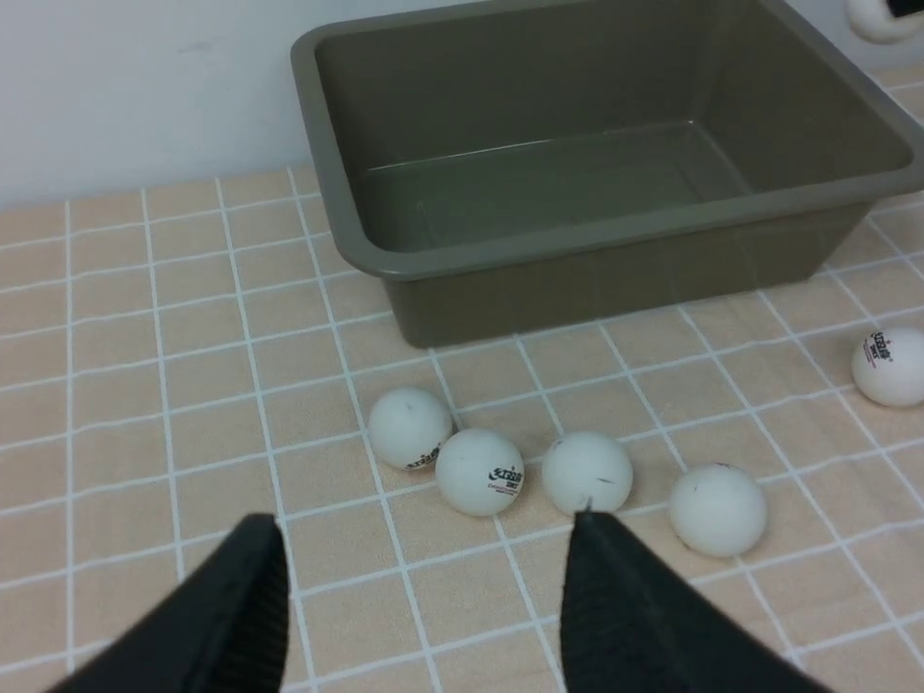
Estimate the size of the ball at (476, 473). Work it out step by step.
True size ~ 3.9 cm
Edges: (435, 473), (524, 473)
Size in the image = 524 - 435 = 89 px
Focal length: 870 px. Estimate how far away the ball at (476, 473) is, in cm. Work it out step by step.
Depth = focal length * true size / size in the image = 870 * 3.9 / 89 = 38.1 cm
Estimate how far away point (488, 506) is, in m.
0.382
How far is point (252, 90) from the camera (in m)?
0.553
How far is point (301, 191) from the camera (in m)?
0.568
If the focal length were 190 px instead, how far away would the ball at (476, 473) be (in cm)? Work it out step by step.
Depth = focal length * true size / size in the image = 190 * 3.9 / 89 = 8.3 cm
